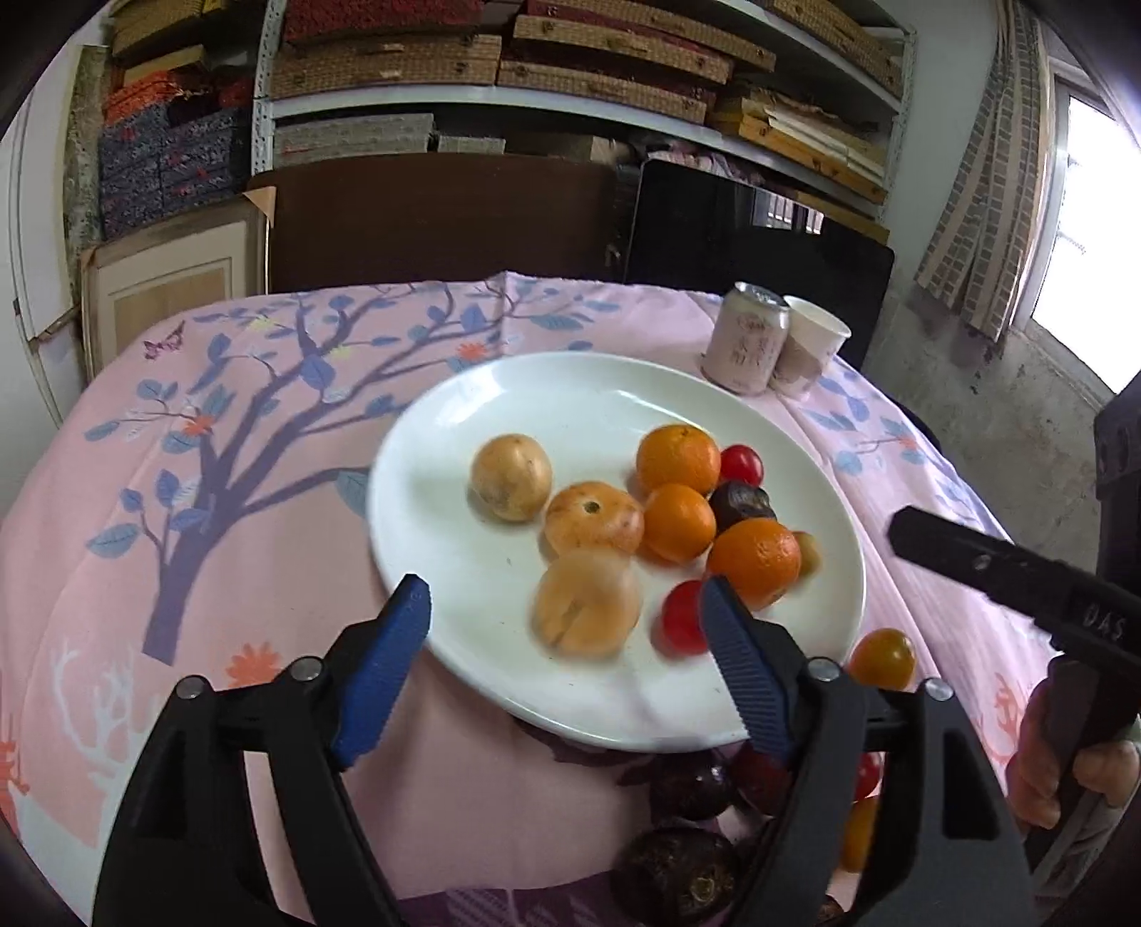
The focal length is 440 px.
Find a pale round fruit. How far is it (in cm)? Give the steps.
Location: (508, 468)
Opposite edges: (486, 444), (541, 510)
Apparent size = sqrt((541 - 486)**2 + (510 - 444)**2) = 86 px
Actual size ~ 4.0 cm
Distance from the camera = focal length * actual size / apparent size = 440 * 4.0 / 86 = 20.5 cm
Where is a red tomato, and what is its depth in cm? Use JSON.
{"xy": [742, 465], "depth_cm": 24.5}
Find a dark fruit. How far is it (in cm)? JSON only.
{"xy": [691, 786], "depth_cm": 11.6}
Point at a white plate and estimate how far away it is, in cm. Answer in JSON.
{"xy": [588, 407], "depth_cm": 29.2}
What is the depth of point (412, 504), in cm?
19.4
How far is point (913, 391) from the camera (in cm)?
116.8
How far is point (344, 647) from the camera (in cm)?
7.6
